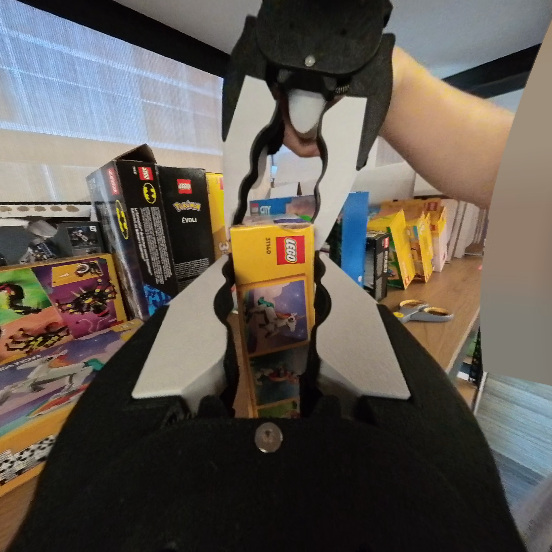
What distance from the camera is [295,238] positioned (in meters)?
0.12

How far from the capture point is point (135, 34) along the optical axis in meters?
0.49

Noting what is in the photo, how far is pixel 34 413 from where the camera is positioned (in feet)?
0.62

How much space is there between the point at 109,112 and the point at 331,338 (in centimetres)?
67.4

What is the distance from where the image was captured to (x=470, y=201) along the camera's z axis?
263 millimetres

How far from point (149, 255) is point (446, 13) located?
2.660 ft

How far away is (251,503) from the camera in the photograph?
0.04 metres

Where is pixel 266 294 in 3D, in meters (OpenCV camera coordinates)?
(-0.005, 0.010, 0.131)

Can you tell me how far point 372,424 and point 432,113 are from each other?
266mm

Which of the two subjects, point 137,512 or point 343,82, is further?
point 343,82

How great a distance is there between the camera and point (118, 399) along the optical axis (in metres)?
0.06

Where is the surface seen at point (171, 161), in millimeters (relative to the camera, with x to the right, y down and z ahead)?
(-270, -295, 597)

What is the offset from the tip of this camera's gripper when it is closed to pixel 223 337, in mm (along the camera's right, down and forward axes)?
(-17, 35, -74)

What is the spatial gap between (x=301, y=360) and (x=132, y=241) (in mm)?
263

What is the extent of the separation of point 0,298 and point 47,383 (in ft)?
0.51

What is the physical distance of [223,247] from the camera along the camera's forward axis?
42.8 centimetres

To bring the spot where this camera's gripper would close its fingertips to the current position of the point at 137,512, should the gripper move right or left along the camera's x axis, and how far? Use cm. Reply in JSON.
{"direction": "left", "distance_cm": 2.4}

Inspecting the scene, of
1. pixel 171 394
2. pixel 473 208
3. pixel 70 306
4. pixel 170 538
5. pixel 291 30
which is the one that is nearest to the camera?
pixel 170 538

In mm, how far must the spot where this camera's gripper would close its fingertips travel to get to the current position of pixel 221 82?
742

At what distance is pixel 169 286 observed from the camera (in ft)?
1.09

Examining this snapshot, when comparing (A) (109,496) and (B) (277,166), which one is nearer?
(A) (109,496)

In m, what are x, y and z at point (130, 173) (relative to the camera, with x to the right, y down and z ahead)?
(-0.173, -0.121, 0.275)

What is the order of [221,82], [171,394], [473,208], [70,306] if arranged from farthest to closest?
[473,208] > [221,82] > [70,306] > [171,394]

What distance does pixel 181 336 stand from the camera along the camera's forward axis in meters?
0.08

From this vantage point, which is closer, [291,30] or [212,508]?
[212,508]

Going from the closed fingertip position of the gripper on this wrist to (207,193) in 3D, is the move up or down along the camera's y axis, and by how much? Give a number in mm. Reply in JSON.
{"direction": "up", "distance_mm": 118}

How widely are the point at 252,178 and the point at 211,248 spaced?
256 millimetres
